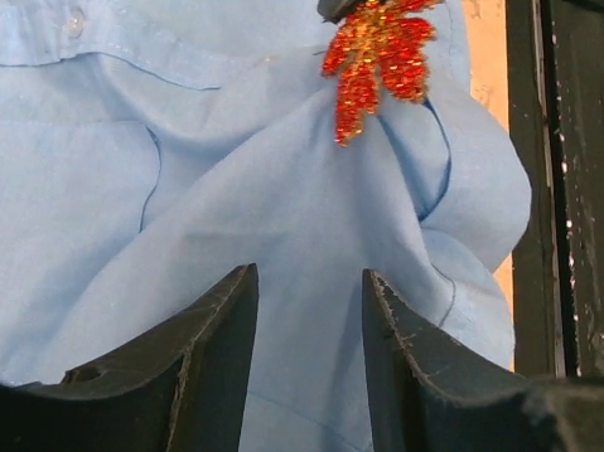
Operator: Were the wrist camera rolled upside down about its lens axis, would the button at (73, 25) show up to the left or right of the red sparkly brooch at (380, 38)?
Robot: Right.
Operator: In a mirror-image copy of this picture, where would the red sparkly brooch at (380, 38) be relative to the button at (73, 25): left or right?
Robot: Left.
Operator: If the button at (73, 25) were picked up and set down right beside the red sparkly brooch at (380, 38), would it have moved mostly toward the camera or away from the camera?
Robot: Toward the camera.
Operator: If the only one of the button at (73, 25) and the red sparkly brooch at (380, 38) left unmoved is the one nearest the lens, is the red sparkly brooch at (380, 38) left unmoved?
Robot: Yes.
